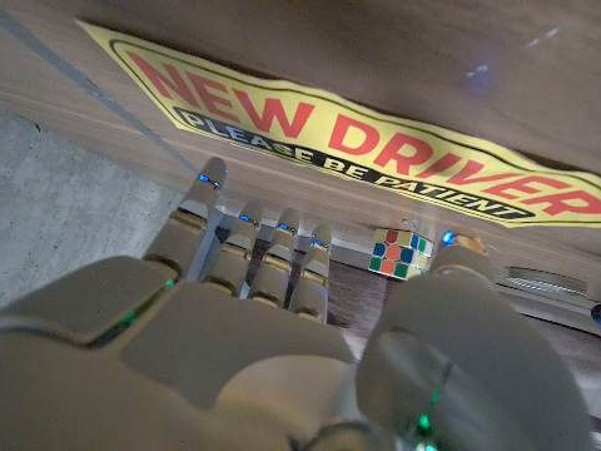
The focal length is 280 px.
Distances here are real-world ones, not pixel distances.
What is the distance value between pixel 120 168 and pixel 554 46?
0.657 metres

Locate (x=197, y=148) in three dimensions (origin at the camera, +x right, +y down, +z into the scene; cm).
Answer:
(-9.6, -6.6, 26.0)

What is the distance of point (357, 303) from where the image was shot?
661 millimetres

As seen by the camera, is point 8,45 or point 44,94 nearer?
point 8,45

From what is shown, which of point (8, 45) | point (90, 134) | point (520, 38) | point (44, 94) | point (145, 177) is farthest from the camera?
point (145, 177)

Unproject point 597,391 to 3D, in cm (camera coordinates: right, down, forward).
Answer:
(63.2, 32.6, 57.9)

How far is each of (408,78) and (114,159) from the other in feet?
1.787

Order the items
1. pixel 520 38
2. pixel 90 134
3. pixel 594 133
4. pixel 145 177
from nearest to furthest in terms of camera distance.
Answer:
1. pixel 520 38
2. pixel 594 133
3. pixel 90 134
4. pixel 145 177

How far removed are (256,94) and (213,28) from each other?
0.033 meters

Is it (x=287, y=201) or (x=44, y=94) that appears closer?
(x=44, y=94)

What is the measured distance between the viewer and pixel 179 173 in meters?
0.435

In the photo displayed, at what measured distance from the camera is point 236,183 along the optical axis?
372mm

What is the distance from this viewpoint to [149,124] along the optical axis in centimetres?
23.3

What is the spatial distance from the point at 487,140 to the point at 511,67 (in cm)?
4.1

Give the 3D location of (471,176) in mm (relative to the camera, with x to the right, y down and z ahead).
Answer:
(91, -24, 147)

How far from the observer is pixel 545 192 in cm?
14.1

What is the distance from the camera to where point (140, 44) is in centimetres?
12.0

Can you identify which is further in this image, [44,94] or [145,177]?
[145,177]

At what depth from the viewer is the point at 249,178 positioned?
323mm

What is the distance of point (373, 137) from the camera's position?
13.9cm

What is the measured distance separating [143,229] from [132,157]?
33.7 cm

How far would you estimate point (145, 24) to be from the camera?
0.109 metres

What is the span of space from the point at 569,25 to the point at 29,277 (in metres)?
0.607
